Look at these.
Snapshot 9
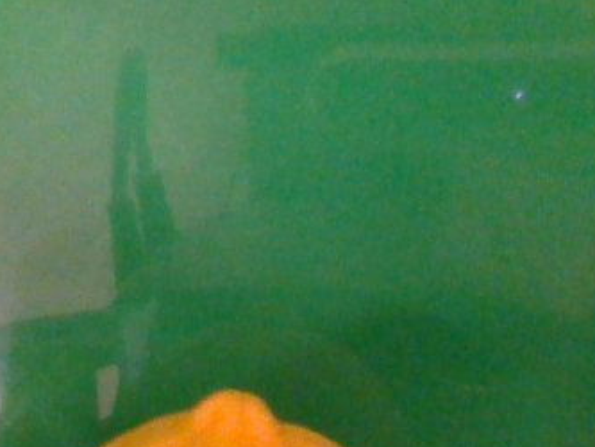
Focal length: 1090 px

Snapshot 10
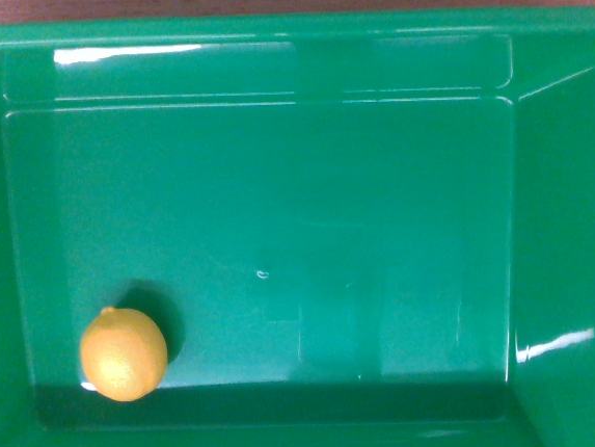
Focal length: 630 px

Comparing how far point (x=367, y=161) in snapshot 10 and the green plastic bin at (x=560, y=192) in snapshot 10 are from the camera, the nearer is the green plastic bin at (x=560, y=192) in snapshot 10.
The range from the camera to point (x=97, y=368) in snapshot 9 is 6 inches.
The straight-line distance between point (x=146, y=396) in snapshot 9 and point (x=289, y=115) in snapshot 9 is 2 inches.
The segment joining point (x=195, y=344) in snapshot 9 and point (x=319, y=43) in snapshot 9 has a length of 2 inches.
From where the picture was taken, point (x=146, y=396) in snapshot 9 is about 6 inches away.
